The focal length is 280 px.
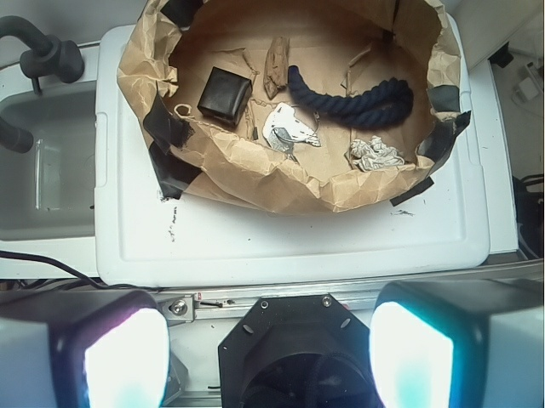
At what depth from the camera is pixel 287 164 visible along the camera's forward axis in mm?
166

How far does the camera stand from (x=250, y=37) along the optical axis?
0.279 m

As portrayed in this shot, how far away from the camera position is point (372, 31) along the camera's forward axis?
0.258 m

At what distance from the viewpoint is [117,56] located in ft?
0.987

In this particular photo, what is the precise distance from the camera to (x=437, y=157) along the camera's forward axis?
16.7 cm

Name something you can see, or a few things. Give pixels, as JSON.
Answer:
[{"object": "grey sink-like basin", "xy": [46, 170]}, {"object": "chip", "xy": [276, 67]}, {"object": "rope", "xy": [358, 100]}]

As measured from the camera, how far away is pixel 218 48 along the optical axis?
0.282 m

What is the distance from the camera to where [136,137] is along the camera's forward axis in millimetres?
289

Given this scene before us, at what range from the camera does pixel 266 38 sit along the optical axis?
0.279 meters
